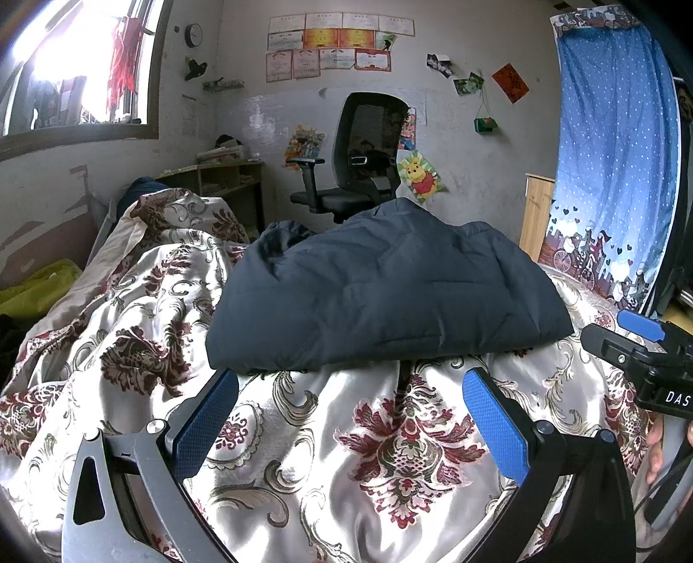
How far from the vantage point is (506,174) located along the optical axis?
184.7cm

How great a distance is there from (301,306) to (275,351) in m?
0.053

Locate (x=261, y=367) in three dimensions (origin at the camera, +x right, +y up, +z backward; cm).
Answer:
(-9.0, -8.0, -25.9)

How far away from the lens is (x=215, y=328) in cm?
26.2

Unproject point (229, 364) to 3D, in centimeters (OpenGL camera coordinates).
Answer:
(-12.5, -7.8, -25.4)

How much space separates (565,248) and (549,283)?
81.9 cm

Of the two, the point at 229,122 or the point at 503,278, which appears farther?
the point at 229,122

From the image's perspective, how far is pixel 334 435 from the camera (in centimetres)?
22.5

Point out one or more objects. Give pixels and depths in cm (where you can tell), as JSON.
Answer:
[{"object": "office chair", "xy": [347, 173], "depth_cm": 105.3}, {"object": "wall certificates", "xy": [329, 44]}, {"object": "navy quilted jacket", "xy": [381, 285], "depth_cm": 27.6}]

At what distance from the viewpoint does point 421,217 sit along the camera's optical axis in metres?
0.363

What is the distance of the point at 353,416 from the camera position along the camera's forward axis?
245 mm

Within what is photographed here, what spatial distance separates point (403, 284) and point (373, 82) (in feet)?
6.460

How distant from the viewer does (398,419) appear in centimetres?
26.4

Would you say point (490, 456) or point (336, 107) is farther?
point (336, 107)

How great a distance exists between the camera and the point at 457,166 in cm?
182.7

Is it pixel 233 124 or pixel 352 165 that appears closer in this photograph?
pixel 352 165

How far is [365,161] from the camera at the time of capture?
3.511 feet

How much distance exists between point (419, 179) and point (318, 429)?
6.610ft
